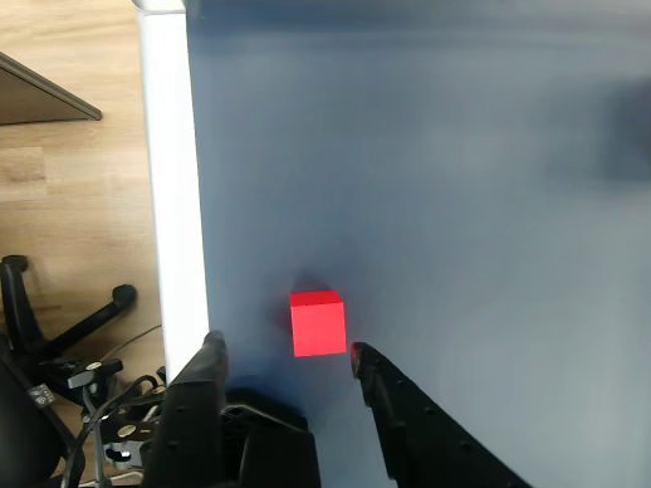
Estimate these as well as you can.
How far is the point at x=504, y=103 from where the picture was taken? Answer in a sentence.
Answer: In this image, the depth of the point at x=504, y=103 is roughly 22.0 centimetres.
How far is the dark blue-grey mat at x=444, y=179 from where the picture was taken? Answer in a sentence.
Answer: In this image, the depth of the dark blue-grey mat at x=444, y=179 is roughly 22.3 centimetres.
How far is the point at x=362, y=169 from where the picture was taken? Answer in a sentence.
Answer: In this image, the depth of the point at x=362, y=169 is roughly 21.9 centimetres.
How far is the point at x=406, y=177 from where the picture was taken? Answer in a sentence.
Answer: In this image, the depth of the point at x=406, y=177 is roughly 22.1 centimetres.
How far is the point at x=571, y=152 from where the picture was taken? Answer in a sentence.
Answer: In this image, the depth of the point at x=571, y=152 is roughly 22.6 centimetres.
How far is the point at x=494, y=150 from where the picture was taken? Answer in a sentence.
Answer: In this image, the depth of the point at x=494, y=150 is roughly 22.3 centimetres.
